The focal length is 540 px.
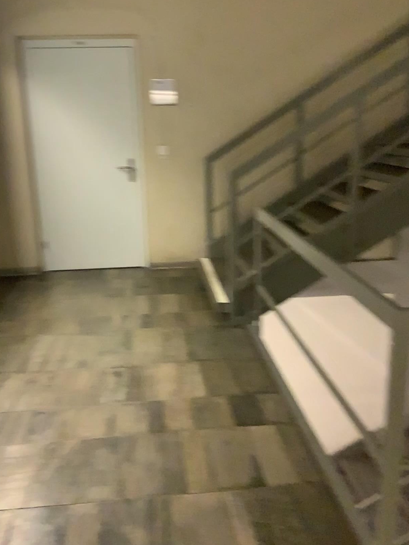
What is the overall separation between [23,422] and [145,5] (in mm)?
3741

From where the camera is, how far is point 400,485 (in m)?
1.89

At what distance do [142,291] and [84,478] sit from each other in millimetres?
2564

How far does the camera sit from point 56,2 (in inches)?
184

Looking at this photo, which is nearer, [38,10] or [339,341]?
[339,341]

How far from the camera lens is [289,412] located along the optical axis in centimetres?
283

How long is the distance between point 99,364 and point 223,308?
119 centimetres

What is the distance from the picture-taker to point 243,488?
88.8 inches

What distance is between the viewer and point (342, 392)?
240cm

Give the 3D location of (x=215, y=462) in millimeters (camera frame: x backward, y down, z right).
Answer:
(-2422, 844, 50)

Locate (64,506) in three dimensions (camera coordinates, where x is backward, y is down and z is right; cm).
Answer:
(-216, 93, -56)

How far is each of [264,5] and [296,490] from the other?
4214 mm

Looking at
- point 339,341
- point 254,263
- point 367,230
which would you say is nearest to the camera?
point 339,341

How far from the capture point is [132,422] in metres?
2.75

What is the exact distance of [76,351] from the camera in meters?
3.58

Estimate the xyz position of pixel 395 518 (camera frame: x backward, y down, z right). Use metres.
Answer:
(-1.94, 0.86, 0.67)

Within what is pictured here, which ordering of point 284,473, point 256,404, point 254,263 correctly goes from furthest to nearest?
point 254,263 → point 256,404 → point 284,473

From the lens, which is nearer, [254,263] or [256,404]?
[256,404]

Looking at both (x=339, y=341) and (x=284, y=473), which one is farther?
(x=339, y=341)

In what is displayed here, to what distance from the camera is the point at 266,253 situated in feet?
15.5

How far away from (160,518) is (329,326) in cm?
125

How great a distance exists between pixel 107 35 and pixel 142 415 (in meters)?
3.46

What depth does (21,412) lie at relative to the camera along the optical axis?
285 cm
